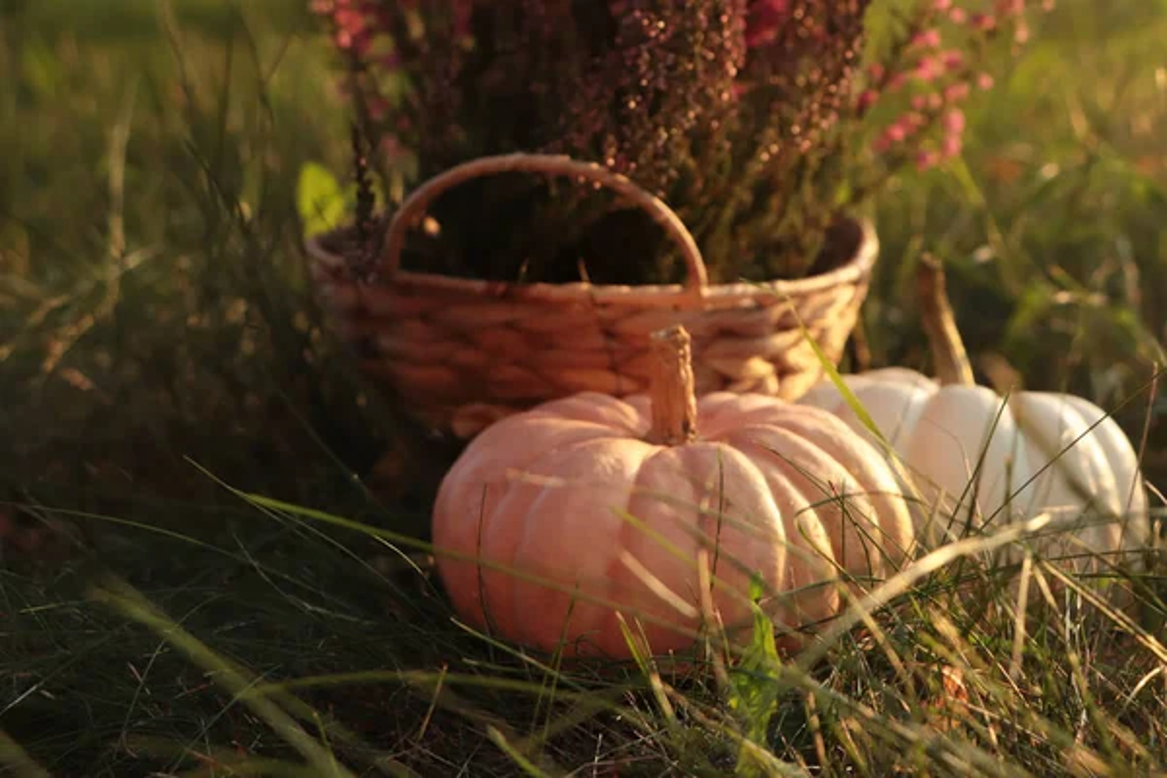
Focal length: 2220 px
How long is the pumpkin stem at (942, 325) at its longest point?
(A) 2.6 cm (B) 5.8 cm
B
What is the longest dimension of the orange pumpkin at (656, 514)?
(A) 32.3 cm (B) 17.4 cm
B
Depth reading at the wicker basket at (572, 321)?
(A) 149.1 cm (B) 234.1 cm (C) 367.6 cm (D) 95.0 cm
D
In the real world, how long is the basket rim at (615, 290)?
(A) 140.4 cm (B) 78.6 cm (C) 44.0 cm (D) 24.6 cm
D
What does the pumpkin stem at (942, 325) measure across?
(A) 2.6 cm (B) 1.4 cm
B
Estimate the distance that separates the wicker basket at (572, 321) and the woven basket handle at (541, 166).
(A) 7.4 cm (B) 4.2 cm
A
